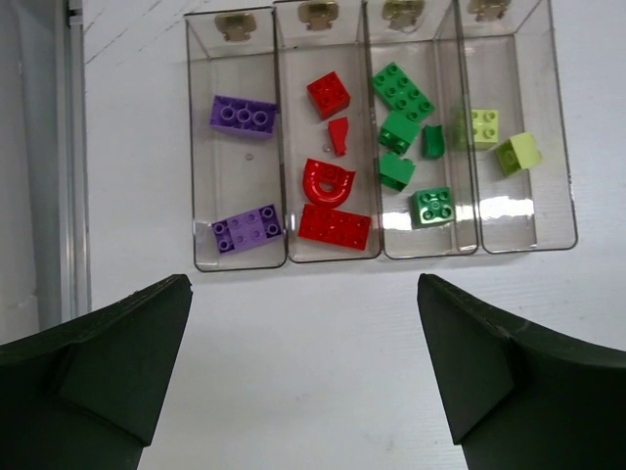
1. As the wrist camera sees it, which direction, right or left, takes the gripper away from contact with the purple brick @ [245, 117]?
right
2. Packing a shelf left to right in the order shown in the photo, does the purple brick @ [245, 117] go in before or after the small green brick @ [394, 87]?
before
